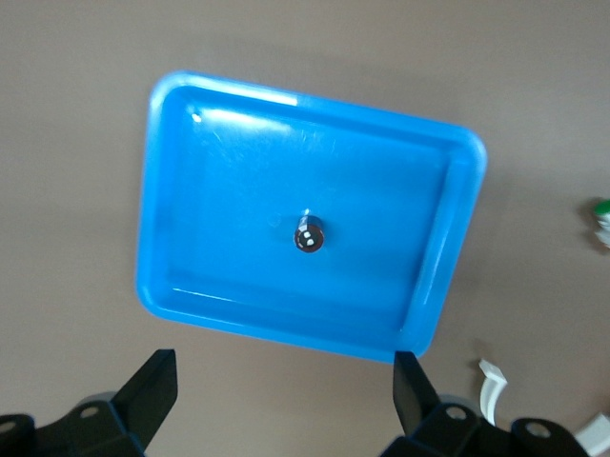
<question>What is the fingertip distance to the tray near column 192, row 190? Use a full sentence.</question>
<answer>The gap between the jaw tips and the tray near column 192, row 190 is about 286 mm.</answer>
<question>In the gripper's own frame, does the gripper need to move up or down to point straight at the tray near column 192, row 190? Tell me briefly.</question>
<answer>Shift up.</answer>
